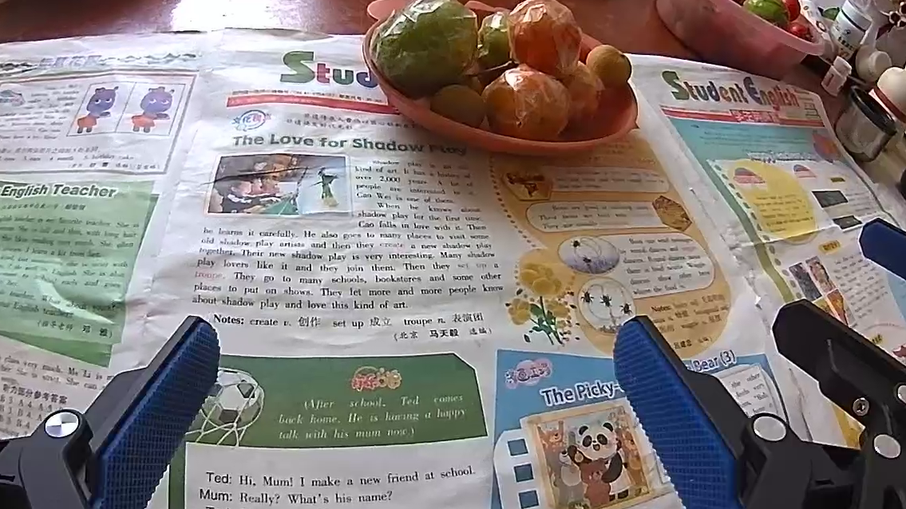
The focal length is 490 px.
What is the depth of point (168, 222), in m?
0.185
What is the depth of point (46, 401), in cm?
12.3
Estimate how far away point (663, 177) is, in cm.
25.9
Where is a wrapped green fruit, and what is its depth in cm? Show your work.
Pixel: (425, 45)
Edge pixels: (384, 75), (476, 16)
Apparent size = √((476 - 384)² + (75 - 16)²) = 109 px
Physical size ≈ 5.2 cm
Distance = focal length · physical size / apparent size = 490 · 5.2 / 109 = 23.4 cm
